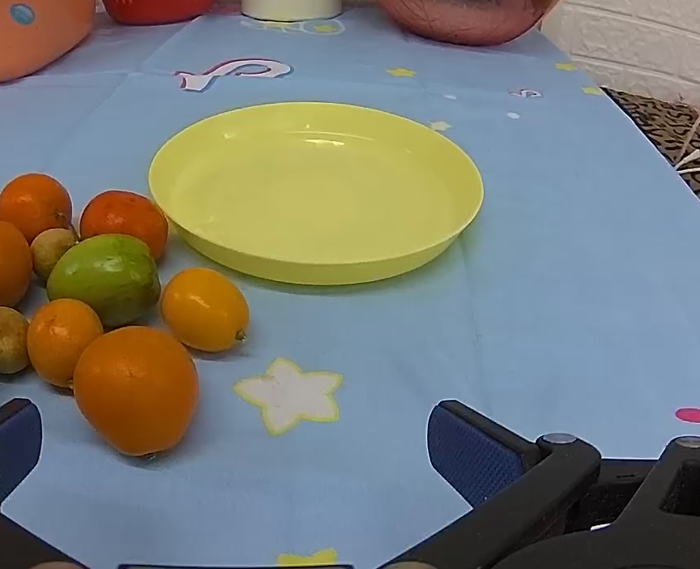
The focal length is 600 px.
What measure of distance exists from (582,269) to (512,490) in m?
0.244

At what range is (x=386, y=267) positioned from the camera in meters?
0.266

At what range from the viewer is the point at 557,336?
258 millimetres

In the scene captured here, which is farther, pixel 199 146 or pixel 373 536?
pixel 199 146

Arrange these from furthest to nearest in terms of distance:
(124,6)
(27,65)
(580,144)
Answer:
(124,6) > (27,65) > (580,144)

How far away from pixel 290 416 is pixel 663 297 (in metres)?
0.203

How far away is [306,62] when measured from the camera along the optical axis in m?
0.534

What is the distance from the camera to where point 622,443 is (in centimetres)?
21.2

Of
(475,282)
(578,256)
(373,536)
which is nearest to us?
(373,536)

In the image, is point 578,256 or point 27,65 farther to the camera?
point 27,65

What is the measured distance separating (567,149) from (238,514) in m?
0.351

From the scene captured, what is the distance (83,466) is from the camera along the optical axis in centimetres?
18.4

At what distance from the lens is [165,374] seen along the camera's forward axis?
18.1 centimetres

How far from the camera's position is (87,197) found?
318mm

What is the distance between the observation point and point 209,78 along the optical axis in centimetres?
48.4

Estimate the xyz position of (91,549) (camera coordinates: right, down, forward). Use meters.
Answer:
(-0.075, 0.083, 0.161)

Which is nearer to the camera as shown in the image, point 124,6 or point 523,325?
point 523,325

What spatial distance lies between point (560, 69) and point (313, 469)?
0.545m

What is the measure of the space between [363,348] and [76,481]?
121 millimetres

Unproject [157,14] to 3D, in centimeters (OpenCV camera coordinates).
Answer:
(-21.7, -31.9, 63.5)

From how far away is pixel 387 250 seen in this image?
292mm

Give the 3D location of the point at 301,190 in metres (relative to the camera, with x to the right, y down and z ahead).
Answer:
(-0.027, -0.053, 0.337)

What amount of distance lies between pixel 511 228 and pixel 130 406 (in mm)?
225
